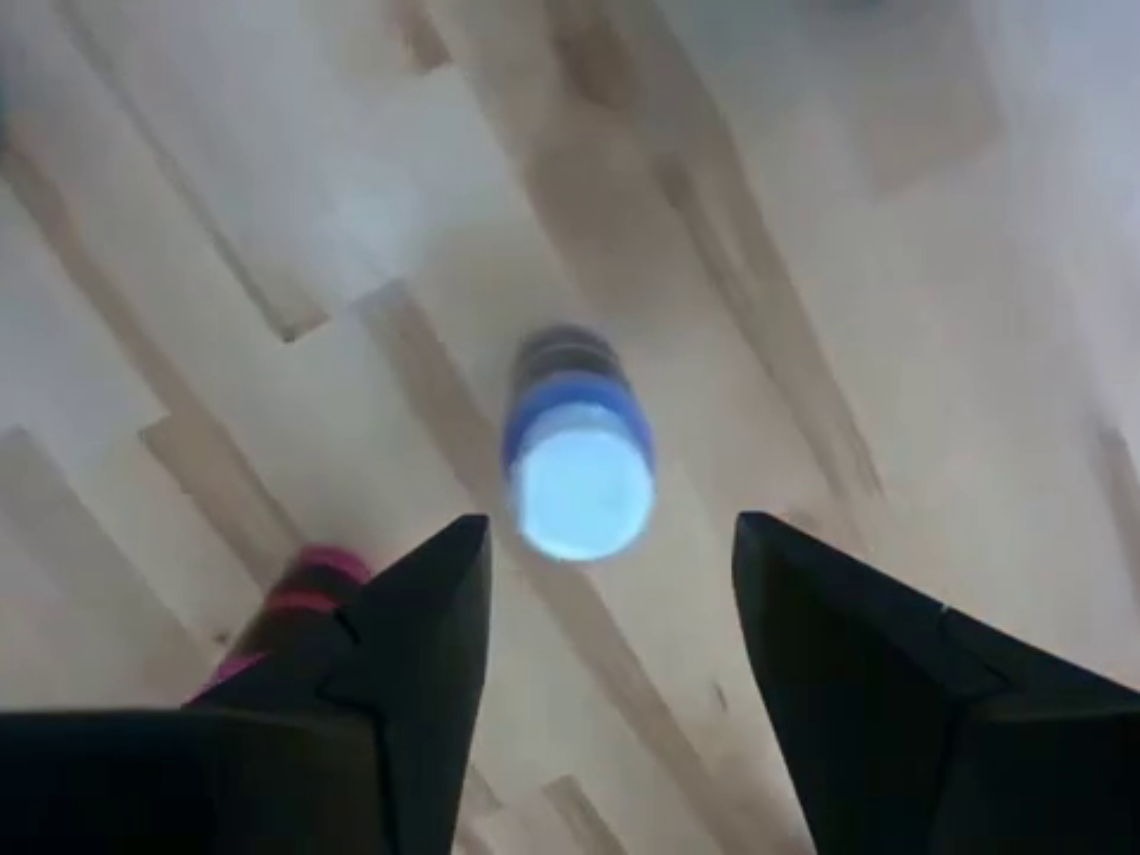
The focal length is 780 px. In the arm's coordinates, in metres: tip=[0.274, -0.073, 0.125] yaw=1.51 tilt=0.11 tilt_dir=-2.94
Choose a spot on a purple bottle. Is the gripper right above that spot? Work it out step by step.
Purple bottle: at (578, 452)
Where the gripper would land: (617, 470)
Error right in the picture ≈ -0.008 m
Error up in the picture ≈ 0.004 m
Picture right, in the arm's axes = (cos(yaw), sin(yaw)) = (cos(1.51), sin(1.51)) = (0.061, 0.998)
Picture up, in the arm's axes = (-sin(yaw), cos(yaw)) = (-0.998, 0.061)
Move = error right * picture right + error up * picture up = -0.008 * (0.061, 0.998) + 0.004 * (-0.998, 0.061) = (-0.004, -0.008) m
Goal = tip + move = (0.274, -0.073) + (-0.004, -0.008) = (0.270, -0.081) m
Length of the move = sqrt((-0.004)^2 + (-0.008)^2) = 0.009 m
Lined up (within 0.02 m)? 0.009 < 0.02, so yes
